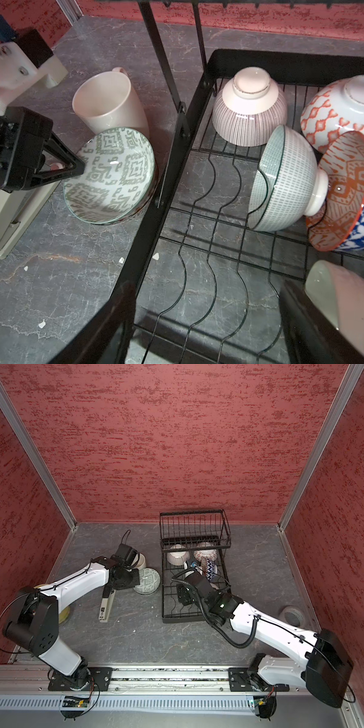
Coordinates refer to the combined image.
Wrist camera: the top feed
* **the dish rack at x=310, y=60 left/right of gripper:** Right
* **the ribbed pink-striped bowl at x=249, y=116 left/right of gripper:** Right
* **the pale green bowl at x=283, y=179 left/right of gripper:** Right
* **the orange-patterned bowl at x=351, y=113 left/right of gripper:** Right
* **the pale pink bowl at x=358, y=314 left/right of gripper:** Right
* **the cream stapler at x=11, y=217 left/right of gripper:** Left
